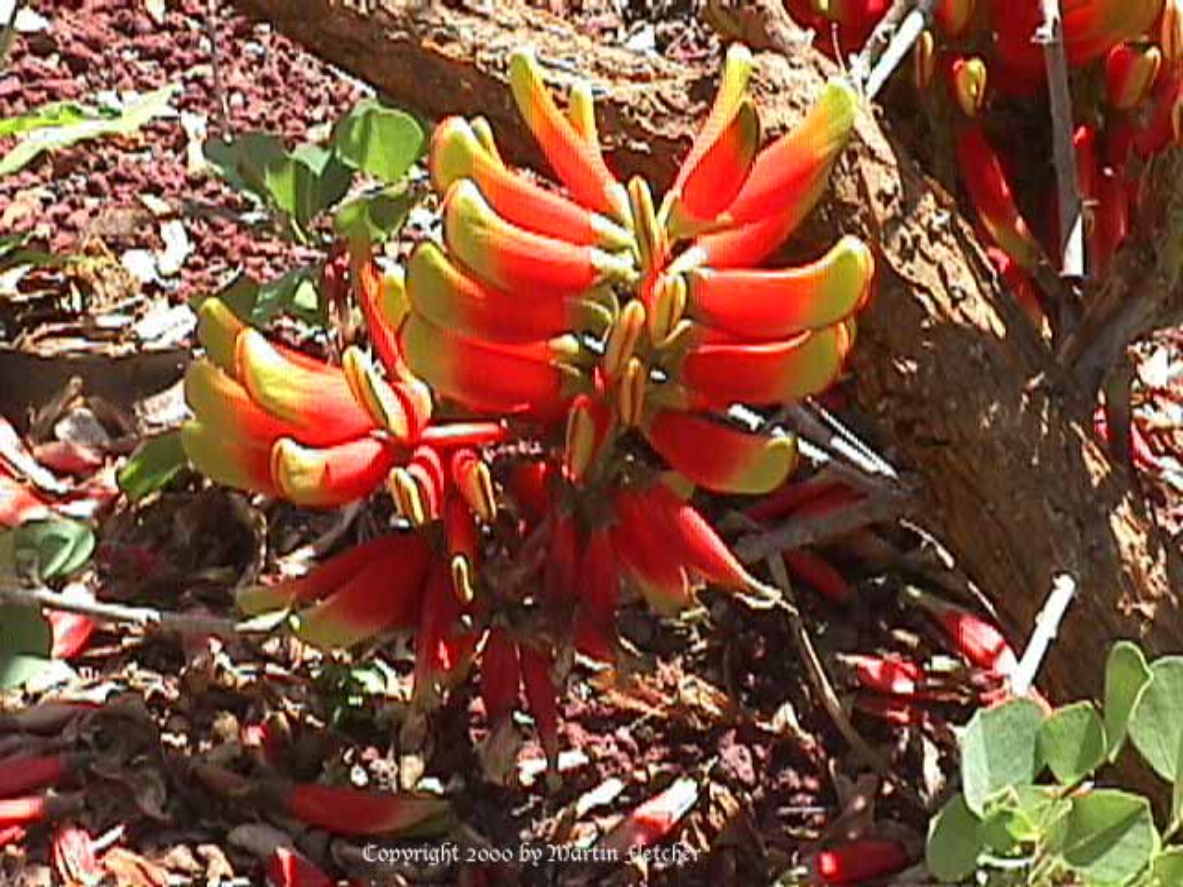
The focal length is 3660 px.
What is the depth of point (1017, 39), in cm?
114.2
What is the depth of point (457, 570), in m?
1.011
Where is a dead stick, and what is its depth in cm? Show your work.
Position in the image: (829, 686)
Edges: (768, 558), (923, 810)
Span in the image = sqrt((923 - 768)**2 + (810 - 558)**2) = 296 px
Actual span ~ 9.3 cm
Depth = focal length * actual span / span in the image = 3660 * 9.3 / 296 = 115.0 cm
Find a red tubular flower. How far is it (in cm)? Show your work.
Position in the image: (359, 810)
Edges: (265, 791), (446, 815)
Span in the image = sqrt((446 - 265)**2 + (815 - 791)**2) = 183 px
Actual span ~ 5.7 cm
Depth = focal length * actual span / span in the image = 3660 * 5.7 / 183 = 114.0 cm
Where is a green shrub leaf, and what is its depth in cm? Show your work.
Position in the image: (999, 751)
Edges: (969, 808), (1028, 699)
Span in the image = sqrt((1028 - 969)**2 + (808 - 699)**2) = 124 px
Actual span ~ 3.2 cm
Depth = focal length * actual span / span in the image = 3660 * 3.2 / 124 = 94.5 cm
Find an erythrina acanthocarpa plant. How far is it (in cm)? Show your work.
Position in the image: (551, 390)
Edges: (246, 607), (856, 102)
Span in the image = sqrt((856 - 246)**2 + (607 - 102)**2) = 792 px
Actual span ~ 21.6 cm
Depth = focal length * actual span / span in the image = 3660 * 21.6 / 792 = 99.8 cm
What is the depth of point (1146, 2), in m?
1.114
